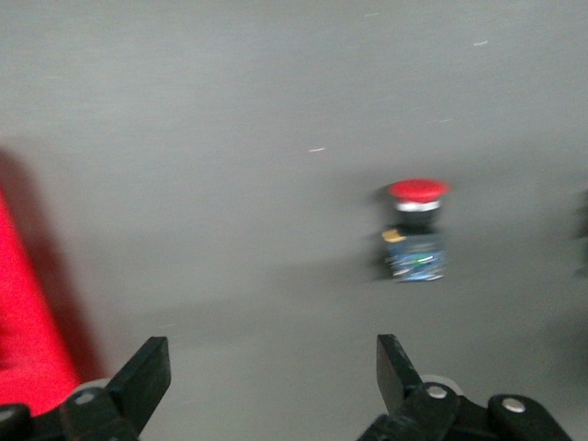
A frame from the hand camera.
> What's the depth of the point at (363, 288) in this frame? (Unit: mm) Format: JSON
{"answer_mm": 315}
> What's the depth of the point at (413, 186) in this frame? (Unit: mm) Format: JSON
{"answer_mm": 273}
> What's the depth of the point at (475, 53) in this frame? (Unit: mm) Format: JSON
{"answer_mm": 264}
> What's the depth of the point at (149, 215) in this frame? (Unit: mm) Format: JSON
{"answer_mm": 299}
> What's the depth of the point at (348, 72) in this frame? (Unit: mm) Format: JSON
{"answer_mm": 268}
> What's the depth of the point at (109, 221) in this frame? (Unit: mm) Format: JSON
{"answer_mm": 300}
